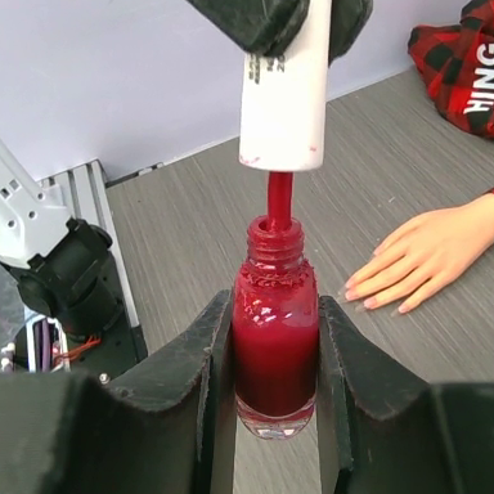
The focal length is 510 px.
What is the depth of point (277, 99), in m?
0.090
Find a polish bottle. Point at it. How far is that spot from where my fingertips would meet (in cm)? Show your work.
Where the fingertips would meet: at (279, 306), depth ~ 14.9 cm
Polish bottle: at (277, 290), depth ~ 10.7 cm
Forward = object depth - fingertip depth = 10.7 - 14.9 = -4.2 cm
Right of the fingertips ~ 0.0 cm
Down from the fingertips ~ -0.8 cm
Total distance = sqrt(forward**2 + right**2 + down**2) = sqrt((-4.2)**2 + 0.0**2 + (-0.8)**2) = 4.3 cm
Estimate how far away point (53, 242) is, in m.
0.453
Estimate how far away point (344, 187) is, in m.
0.652
